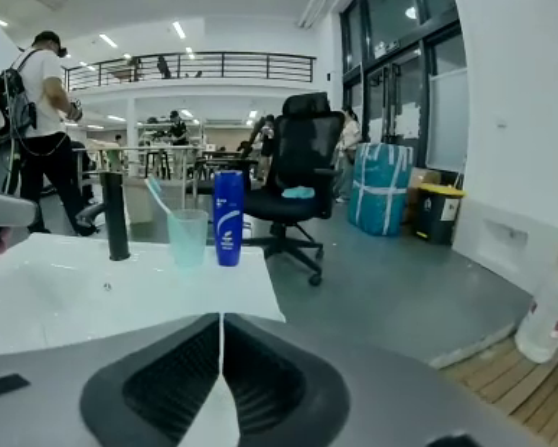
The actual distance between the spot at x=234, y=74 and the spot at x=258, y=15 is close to 165.4 cm.
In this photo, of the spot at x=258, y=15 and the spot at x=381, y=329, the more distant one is the spot at x=258, y=15.
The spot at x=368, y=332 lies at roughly 94.3 cm from the camera.
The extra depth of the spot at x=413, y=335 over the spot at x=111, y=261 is 58.2 cm.
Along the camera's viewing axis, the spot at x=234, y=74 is 443.1 cm out.
